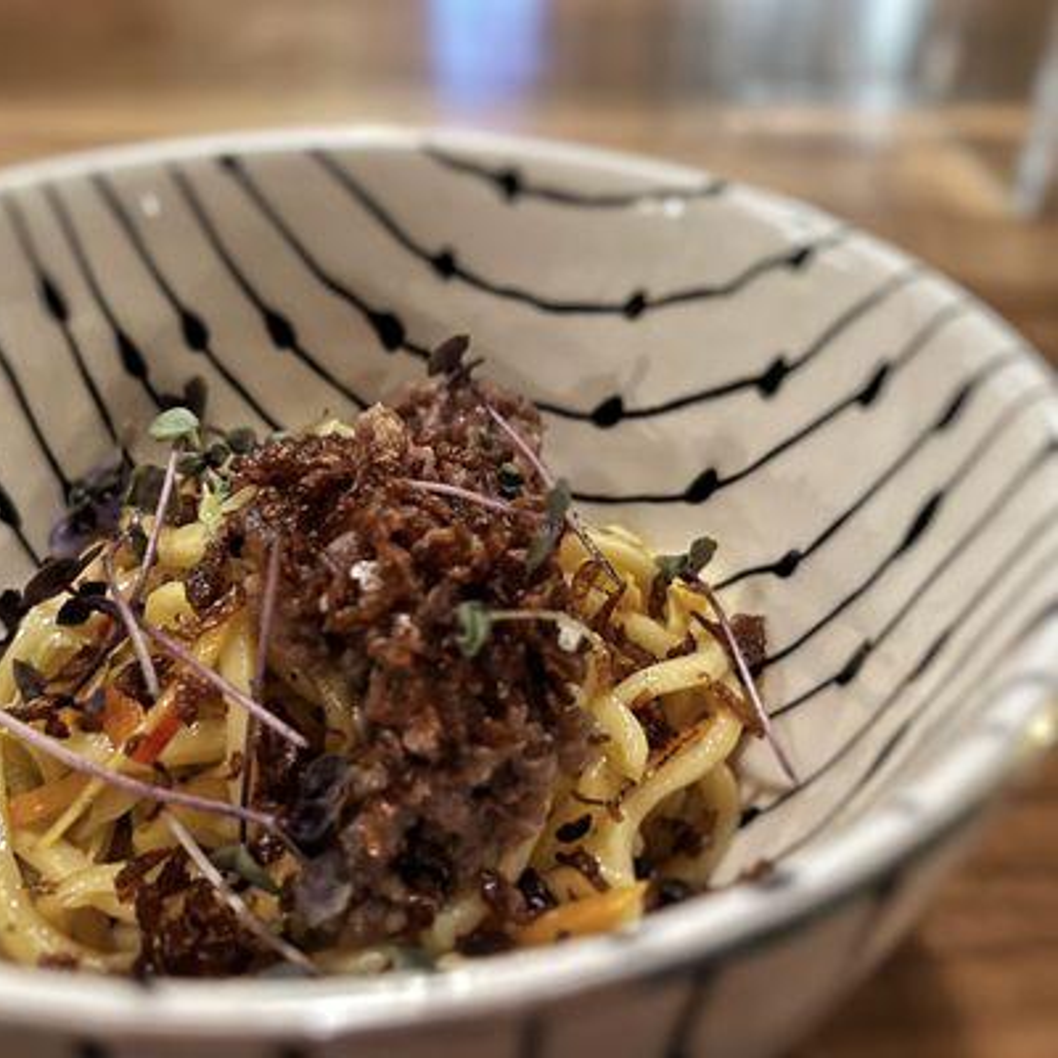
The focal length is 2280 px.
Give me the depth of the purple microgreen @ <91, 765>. 278 mm
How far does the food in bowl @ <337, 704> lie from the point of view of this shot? 276 mm
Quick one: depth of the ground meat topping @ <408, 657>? 259 mm
